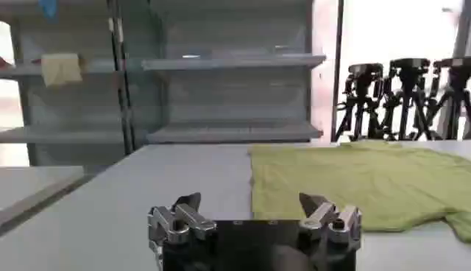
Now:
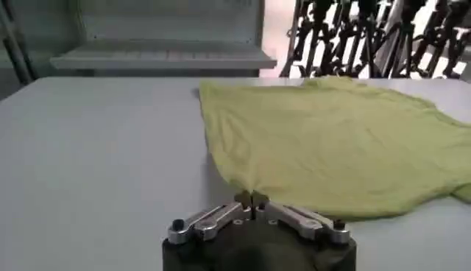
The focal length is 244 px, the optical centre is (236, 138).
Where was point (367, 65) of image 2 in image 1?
[424, 131]
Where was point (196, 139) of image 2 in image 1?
[246, 181]
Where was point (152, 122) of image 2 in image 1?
[216, 171]
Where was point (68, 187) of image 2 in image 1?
[165, 203]
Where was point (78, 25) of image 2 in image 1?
[166, 112]
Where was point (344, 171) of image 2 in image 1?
[357, 204]
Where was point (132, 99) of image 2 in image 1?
[203, 158]
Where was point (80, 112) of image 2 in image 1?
[170, 165]
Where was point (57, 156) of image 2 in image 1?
[158, 188]
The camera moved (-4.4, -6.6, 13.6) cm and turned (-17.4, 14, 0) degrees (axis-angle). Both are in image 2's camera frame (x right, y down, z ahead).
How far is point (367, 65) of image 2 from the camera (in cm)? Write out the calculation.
Match in image 1: (424, 131)
Lens distortion: small
With the camera's turn undone = (424, 131) rotated by (17.4, -14, 0) degrees = (349, 60)
Disparity in x = 349 - 367 = -18 px
Pixels from centre = 349 - 236 = 113 px
Depth = (focal length * move right - pixels from centre * move ahead) / disparity = (244 * (-4.4) - 113 * 13.6) / (-18) = (-1073.6 - 1536.8) / (-18) = -2610.4 / (-18) = 145.0 cm
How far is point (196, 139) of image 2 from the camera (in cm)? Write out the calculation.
Match in image 1: (246, 181)
Lens distortion: small
With the camera's turn undone = (246, 181) rotated by (17.4, -14, 0) degrees = (185, 106)
Disparity in y = 106 - 139 = -33 px
Pixels from centre = 106 - 138 = -32 px
Depth = (focal length * move down - pixels from centre * move ahead) / disparity = (244 * (-6.6) - (-32) * 13.6) / (-33) = (-1610.4 - (-435.2)) / (-33) = -1175.2 / (-33) = 35.6 cm
